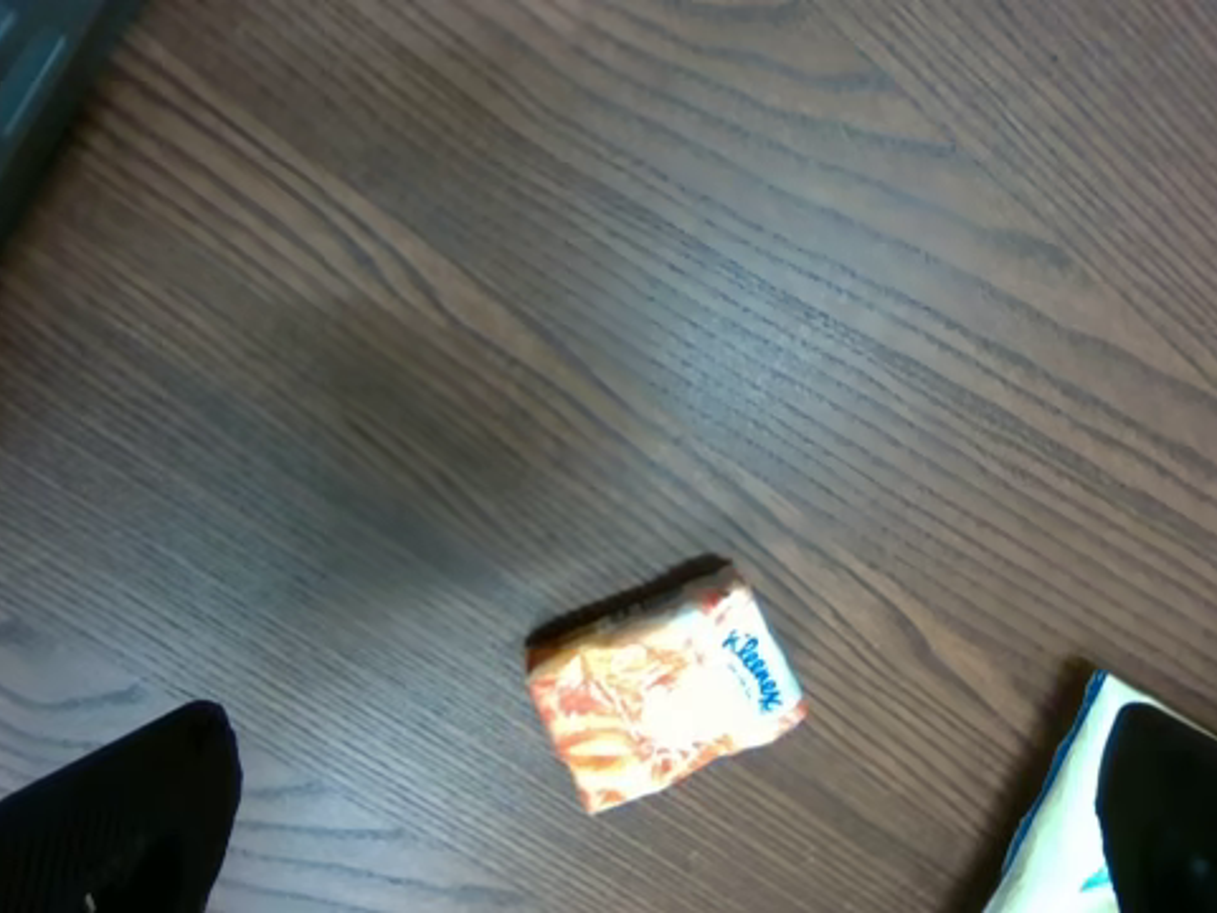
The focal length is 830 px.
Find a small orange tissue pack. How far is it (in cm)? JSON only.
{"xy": [665, 686], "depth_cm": 24.7}
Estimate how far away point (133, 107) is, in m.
0.220
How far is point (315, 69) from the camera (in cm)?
22.4
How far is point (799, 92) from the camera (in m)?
0.244
